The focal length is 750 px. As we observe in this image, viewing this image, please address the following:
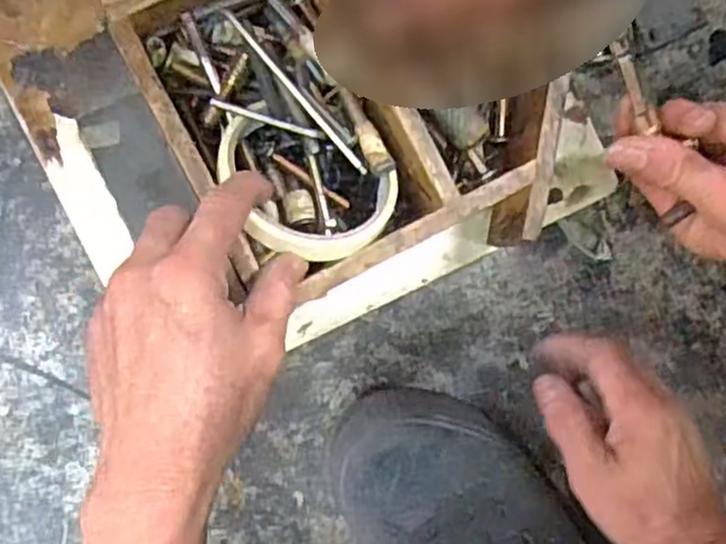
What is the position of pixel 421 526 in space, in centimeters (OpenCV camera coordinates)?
(3.1, 13.5, 39.9)

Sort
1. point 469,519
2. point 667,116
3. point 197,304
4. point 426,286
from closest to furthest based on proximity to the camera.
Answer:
point 197,304 → point 667,116 → point 469,519 → point 426,286

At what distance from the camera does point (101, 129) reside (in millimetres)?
408

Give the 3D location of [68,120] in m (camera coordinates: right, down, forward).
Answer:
(-0.161, -0.083, 0.406)

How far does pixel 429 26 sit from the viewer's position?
34.6cm

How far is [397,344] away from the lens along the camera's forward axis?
448 millimetres

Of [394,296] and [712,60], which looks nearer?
[394,296]

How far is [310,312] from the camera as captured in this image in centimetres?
42.6

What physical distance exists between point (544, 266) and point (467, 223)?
61mm

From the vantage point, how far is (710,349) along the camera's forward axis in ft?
1.586

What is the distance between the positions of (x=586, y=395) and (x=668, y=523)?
2.94 inches

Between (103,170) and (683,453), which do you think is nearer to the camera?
(683,453)

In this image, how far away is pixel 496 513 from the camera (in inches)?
16.09

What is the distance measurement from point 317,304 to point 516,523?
0.161 meters

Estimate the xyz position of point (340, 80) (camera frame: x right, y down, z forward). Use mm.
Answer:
(-12, -95, 373)

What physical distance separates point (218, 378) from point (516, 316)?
0.240 meters

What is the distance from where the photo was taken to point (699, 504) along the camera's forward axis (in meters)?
0.366

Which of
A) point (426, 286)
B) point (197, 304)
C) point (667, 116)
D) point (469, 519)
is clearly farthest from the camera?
point (426, 286)

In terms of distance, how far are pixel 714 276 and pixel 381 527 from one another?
263mm

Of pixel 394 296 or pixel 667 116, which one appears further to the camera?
pixel 394 296

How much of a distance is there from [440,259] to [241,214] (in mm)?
161

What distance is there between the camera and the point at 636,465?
370 mm

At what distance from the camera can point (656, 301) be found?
477 millimetres
